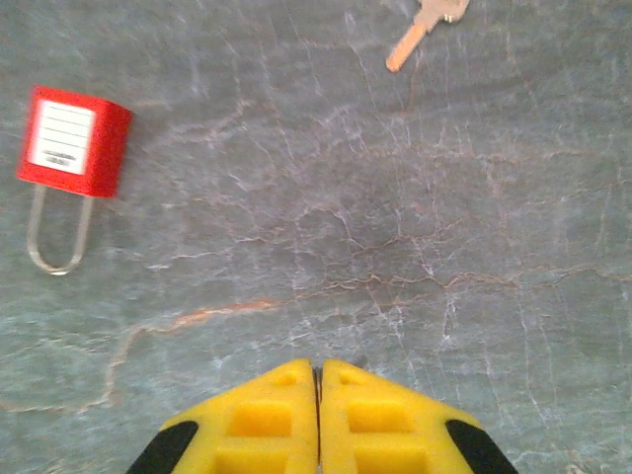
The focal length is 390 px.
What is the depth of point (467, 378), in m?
0.176
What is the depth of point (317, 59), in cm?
18.0
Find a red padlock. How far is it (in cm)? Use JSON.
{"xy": [73, 152], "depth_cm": 17.5}
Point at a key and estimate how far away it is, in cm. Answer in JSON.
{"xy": [429, 17], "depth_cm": 17.1}
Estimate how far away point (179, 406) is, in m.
0.194
